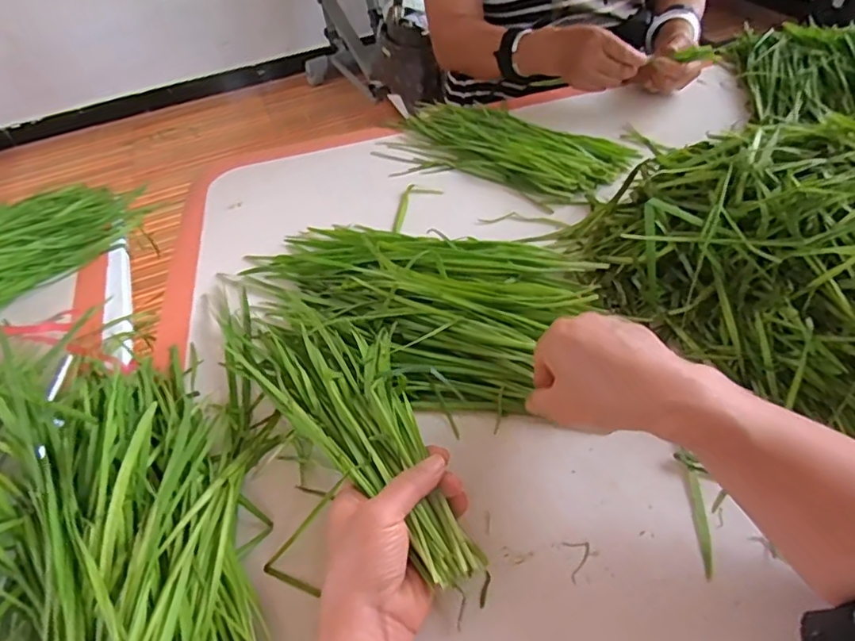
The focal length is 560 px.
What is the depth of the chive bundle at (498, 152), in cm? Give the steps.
Endpoints: (403, 125), (626, 172)
Physical size ≈ 29.7 cm
Size in the image = √((626 - 403)² + (172 - 125)²) = 228 px
Depth = focal length × physical size / size in the image = 560 × 29.7 / 228 = 72.9 cm
